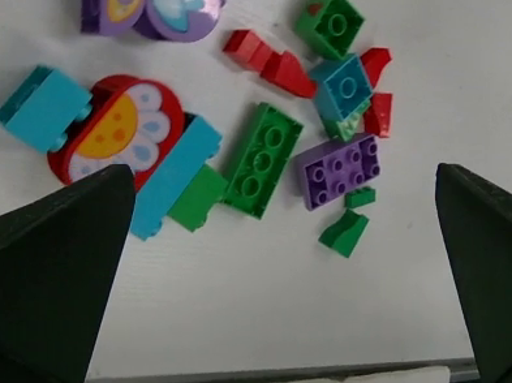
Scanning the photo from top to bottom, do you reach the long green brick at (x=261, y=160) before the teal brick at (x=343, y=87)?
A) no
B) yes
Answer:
A
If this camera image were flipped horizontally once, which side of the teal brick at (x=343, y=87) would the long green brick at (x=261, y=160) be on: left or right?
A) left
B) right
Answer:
B
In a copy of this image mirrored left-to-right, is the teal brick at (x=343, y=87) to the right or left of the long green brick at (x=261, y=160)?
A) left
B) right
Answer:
A
